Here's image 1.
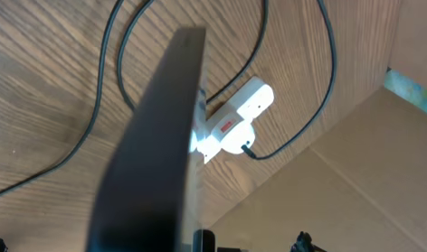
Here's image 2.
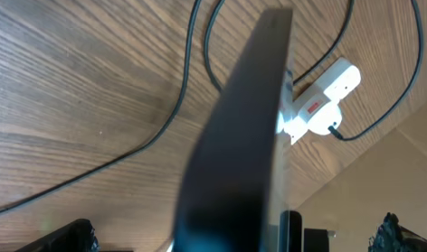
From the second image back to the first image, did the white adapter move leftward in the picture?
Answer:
yes
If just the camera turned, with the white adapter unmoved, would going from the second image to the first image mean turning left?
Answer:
no
